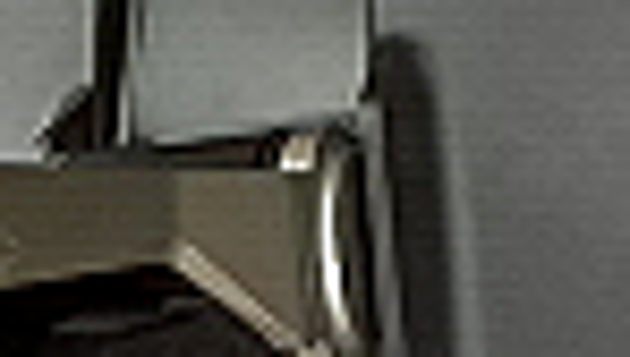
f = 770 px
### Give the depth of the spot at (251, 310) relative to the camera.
330 mm

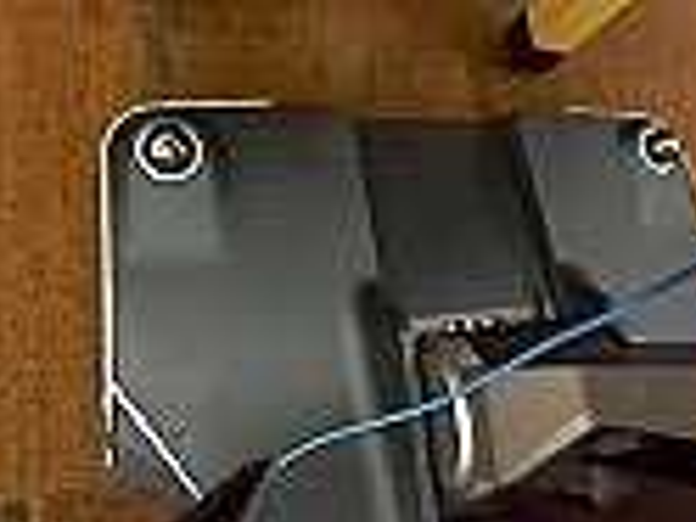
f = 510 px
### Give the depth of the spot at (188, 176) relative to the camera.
444 mm

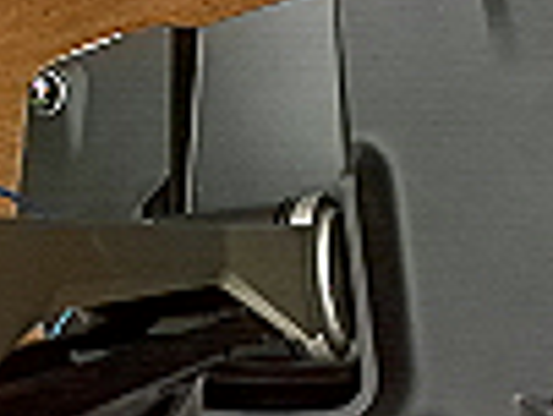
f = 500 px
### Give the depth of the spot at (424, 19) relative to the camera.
425 mm

